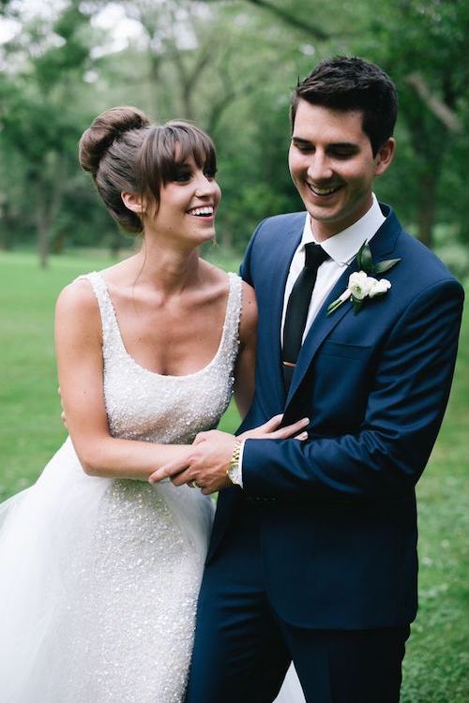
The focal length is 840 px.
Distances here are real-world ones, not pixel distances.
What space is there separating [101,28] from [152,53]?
33.9 feet

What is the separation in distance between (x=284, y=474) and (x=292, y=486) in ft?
0.15

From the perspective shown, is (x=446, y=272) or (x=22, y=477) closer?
(x=446, y=272)

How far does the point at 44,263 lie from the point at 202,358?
34645mm

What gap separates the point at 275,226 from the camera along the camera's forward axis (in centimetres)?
324

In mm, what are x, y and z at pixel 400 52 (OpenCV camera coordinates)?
(2131, -3835, 10750)

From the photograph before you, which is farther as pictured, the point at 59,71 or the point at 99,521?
the point at 59,71

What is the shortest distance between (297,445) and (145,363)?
67 centimetres

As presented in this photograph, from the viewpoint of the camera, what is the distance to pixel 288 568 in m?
2.80

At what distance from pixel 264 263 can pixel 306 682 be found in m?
1.47

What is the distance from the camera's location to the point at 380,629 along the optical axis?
276 centimetres

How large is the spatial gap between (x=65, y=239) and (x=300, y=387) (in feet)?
175

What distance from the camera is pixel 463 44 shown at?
9.57 m

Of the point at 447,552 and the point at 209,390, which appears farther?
the point at 447,552

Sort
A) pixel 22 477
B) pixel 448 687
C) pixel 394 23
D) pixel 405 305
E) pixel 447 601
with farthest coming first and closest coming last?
pixel 394 23 > pixel 22 477 > pixel 447 601 > pixel 448 687 > pixel 405 305

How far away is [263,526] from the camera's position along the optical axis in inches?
113

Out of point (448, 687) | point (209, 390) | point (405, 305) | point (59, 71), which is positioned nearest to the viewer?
point (405, 305)

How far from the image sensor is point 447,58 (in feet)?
33.0

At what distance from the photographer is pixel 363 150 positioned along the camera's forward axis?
105 inches

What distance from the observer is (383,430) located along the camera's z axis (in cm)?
256

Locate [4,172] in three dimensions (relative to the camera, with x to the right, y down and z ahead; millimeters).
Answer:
(-12524, -9769, 45688)

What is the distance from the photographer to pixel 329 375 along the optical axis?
266cm

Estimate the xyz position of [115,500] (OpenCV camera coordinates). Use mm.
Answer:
(-436, 546, 3088)
